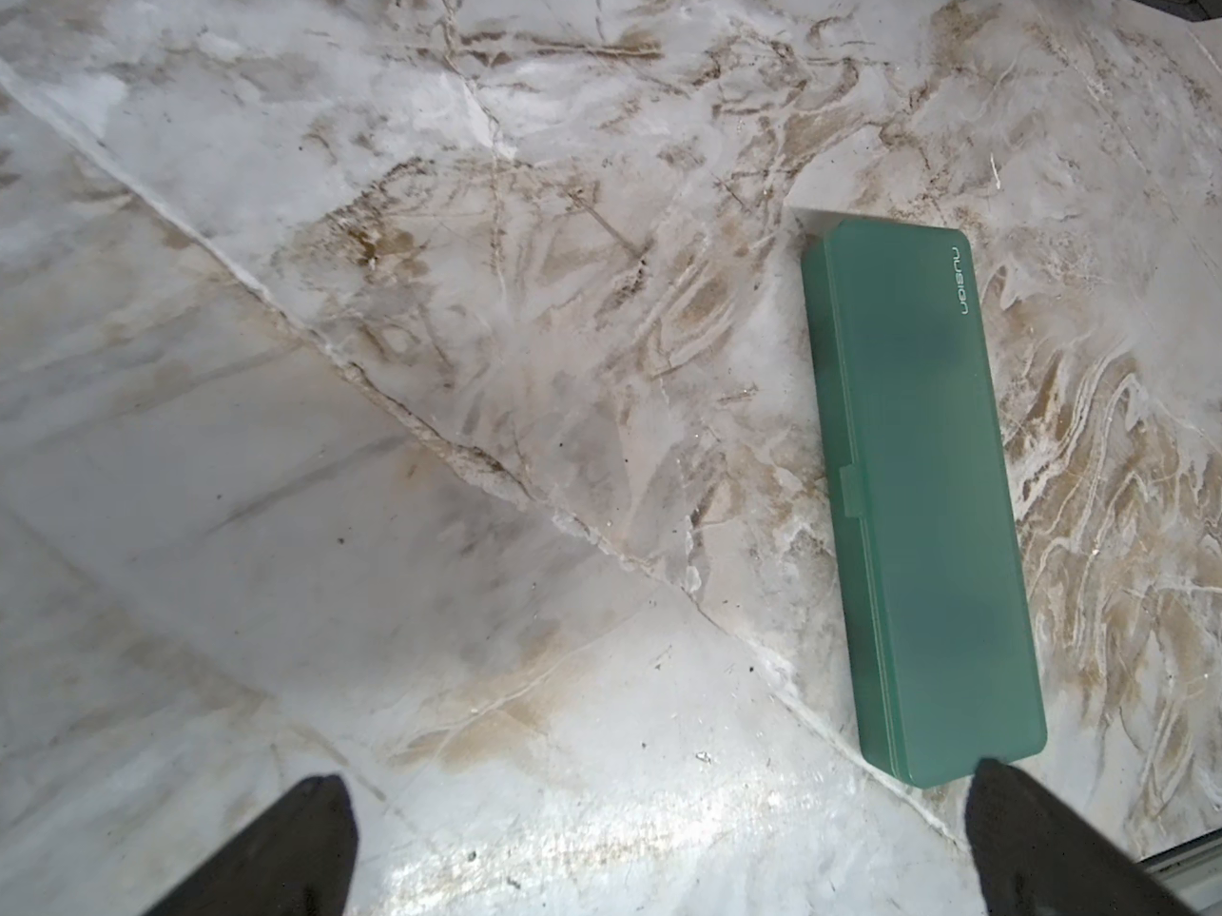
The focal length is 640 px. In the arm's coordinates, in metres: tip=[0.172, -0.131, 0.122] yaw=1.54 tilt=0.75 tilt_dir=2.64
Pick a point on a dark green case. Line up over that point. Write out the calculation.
Dark green case: at (922, 515)
Spot straight below the gripper: (518, 681)
Offset right in the image ~ 0.139 m
Offset up in the image ~ 0.049 m
Image right, in the arm's axes = (cos(yaw), sin(yaw)) = (cos(1.54), sin(1.54)) = (0.031, 1.000)
Image up, in the arm's axes = (-sin(yaw), cos(yaw)) = (-1.000, 0.031)
Move = offset right * image right + offset up * image up = 0.139 * (0.031, 1.000) + 0.049 * (-1.000, 0.031) = (-0.045, 0.141) m
Target = tip + move = (0.172, -0.131) + (-0.045, 0.141) = (0.127, 0.010) m
Length of the move = sqrt((-0.045)**2 + 0.141**2) = 0.148 m
Lined up before moving (within 0.02 m)? 0.148 >= 0.02, so no
